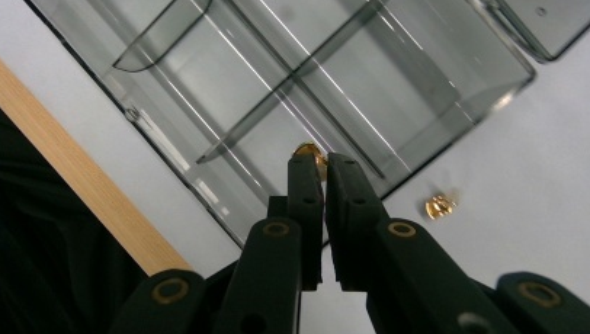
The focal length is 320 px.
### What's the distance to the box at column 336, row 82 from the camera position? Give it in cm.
15.4 cm.

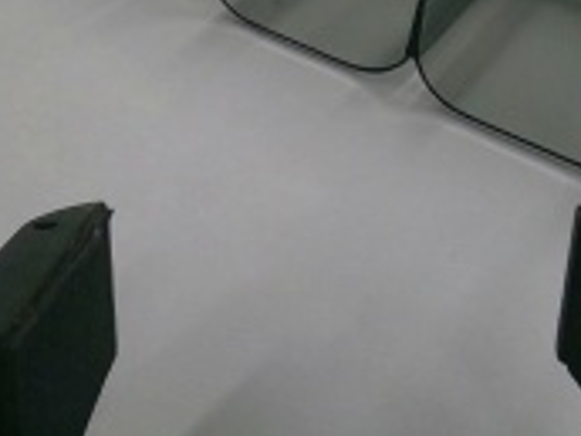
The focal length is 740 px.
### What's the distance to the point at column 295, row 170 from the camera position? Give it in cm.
15.3 cm.

